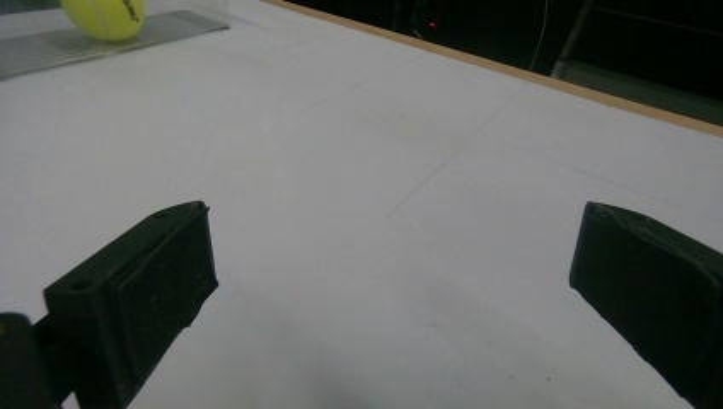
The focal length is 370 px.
From where the picture was taken, the spot at (672, 147) is about 0.309 metres away.
From the look of it, the spot at (601, 358) is 0.154 metres from the camera.
The straight-line distance between the spot at (164, 164) and the spot at (500, 258) is 0.203 metres.
Looking through the camera, the spot at (164, 164) is about 0.227 metres away.
Of the two, the spot at (347, 72) and the spot at (534, 346), the farther is the spot at (347, 72).
The actual distance between the spot at (347, 72) and the spot at (534, 346) is close to 0.297 metres.
In camera coordinates, the spot at (500, 258) has a depth of 0.193 metres.
